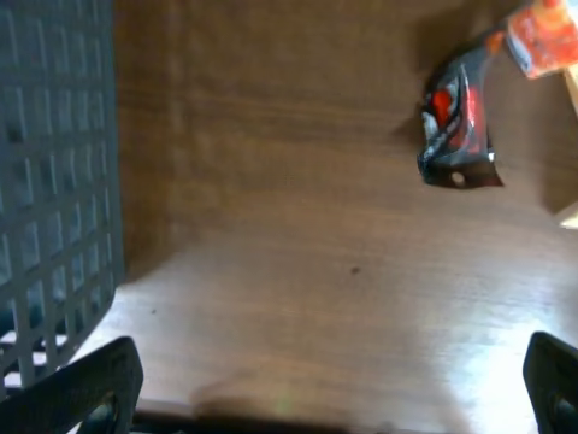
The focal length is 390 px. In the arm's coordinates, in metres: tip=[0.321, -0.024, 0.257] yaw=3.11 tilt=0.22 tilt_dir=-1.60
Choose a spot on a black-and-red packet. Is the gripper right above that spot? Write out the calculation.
Black-and-red packet: at (458, 127)
Going straight down, the gripper lands at: (334, 185)
Gap right in the picture ≈ 0.097 m
Gap up in the picture ≈ 0.053 m
Picture right, in the arm's axes = (cos(yaw), sin(yaw)) = (cos(3.11), sin(3.11)) = (-1.000, 0.032)
Picture up, in the arm's axes = (-sin(yaw), cos(yaw)) = (-0.032, -1.000)
Move = gap right · picture right + gap up · picture up = 0.097 · (-1.000, 0.032) + 0.053 · (-0.032, -1.000) = (-0.099, -0.050) m
Target = tip + move = (0.321, -0.024) + (-0.099, -0.050) = (0.222, -0.074) m
Distance to move = √((-0.099)² + (-0.050)²) = 0.111 m
Lined up (within 0.02 m)? 0.111 ≥ 0.02, so no
